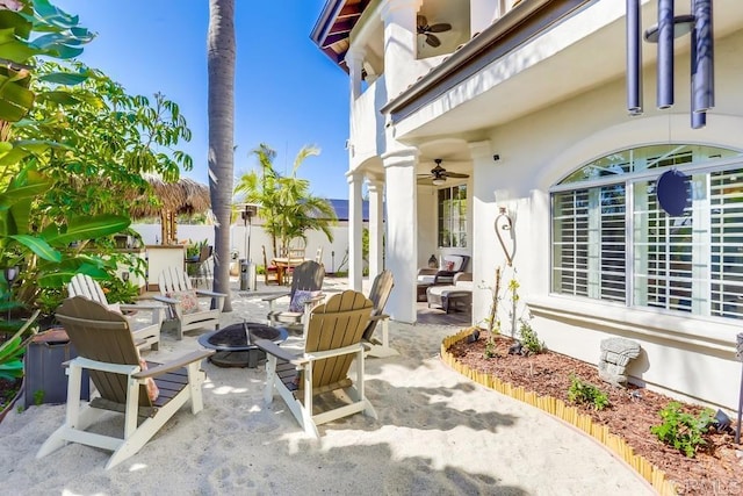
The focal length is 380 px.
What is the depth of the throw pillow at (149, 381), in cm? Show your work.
Opposite edges: (141, 357), (155, 401)
True span ≈ 40.5 cm
Span in the image = √((155 - 141)² + (401 - 357)²) = 46 px
Distance from the camera = focal length × true span / span in the image = 380 × 40.5 / 46 = 334.6 cm
